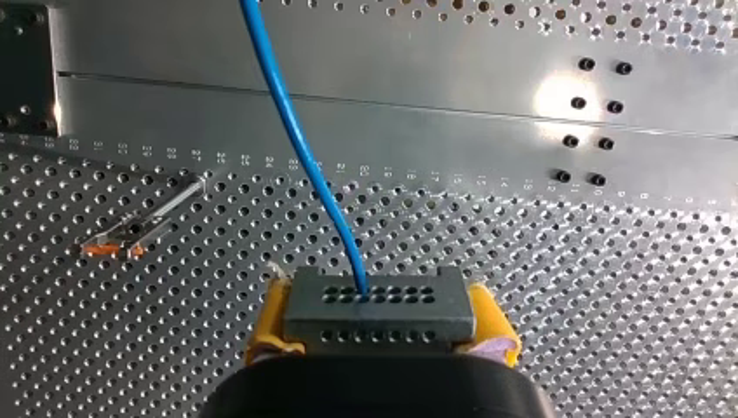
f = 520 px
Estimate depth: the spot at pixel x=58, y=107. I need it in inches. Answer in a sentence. From the lens, the spot at pixel x=58, y=107 is about 16.5 inches away.
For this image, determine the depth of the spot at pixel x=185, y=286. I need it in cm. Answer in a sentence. The camera sees the spot at pixel x=185, y=286 at a depth of 47.1 centimeters.
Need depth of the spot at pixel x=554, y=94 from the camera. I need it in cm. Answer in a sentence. The estimated depth of the spot at pixel x=554, y=94 from the camera is 42.3 centimeters.
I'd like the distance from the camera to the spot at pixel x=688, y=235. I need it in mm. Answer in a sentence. The estimated depth of the spot at pixel x=688, y=235 from the camera is 464 millimeters.
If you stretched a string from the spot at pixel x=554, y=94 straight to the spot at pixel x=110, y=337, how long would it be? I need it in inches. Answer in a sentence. The spot at pixel x=110, y=337 lies at a distance from the spot at pixel x=554, y=94 of about 17.5 inches.
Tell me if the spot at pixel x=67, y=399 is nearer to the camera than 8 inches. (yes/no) no
